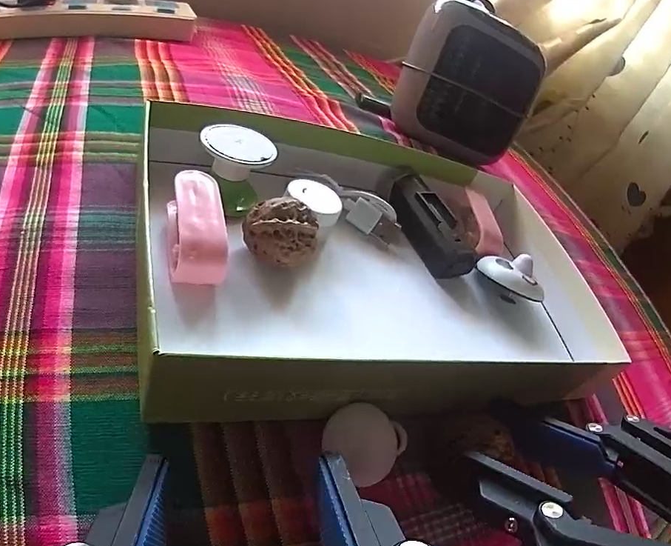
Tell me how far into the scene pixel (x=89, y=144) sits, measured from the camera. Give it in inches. Pixel (x=89, y=144) sits about 8.2 in away.
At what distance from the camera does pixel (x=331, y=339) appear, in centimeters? 17.5 cm, roughly.
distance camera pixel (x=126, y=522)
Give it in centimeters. 7.6 cm, roughly.
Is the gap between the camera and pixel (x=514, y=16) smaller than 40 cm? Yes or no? No.
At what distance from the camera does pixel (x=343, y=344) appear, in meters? Estimated at 0.176 m.
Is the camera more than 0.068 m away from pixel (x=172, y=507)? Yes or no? Yes.
